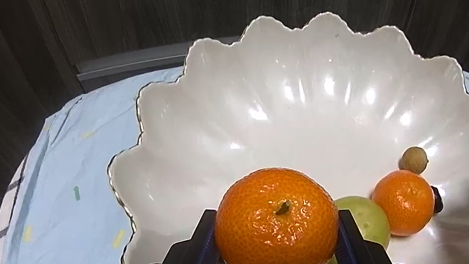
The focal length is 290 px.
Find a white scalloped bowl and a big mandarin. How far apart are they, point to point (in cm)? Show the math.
White scalloped bowl: at (326, 101), depth ≈ 26.4 cm
Big mandarin: at (275, 228), depth ≈ 9.2 cm
Offset in the image plane ≈ 8.0 cm
Depth offset = 26.4 - 9.2 = 17.2 cm
Total distance = √(offset in the image plane² + depth offset²) = √(8.0² + 17.2²) = 19.0 cm
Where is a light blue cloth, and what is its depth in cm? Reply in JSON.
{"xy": [67, 230], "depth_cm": 18.7}
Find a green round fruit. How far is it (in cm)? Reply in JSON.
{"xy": [370, 219], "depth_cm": 15.8}
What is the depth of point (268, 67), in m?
0.252
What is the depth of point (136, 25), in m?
0.385
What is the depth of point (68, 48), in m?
0.378
